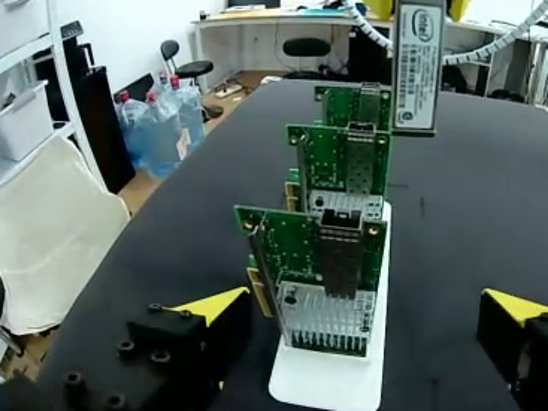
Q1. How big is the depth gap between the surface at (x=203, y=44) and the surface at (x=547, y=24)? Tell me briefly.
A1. Looks like 135.6 centimeters.

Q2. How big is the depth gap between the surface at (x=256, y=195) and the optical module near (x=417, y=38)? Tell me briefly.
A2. Looks like 32.2 centimeters.

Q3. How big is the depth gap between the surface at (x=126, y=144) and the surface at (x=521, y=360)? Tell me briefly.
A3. Looks like 178.1 centimeters.

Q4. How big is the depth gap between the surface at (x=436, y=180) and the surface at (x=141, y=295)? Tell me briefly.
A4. Looks like 7.5 centimeters.

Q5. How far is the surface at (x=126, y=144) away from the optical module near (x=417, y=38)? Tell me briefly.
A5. Roughly 206.0 centimeters.

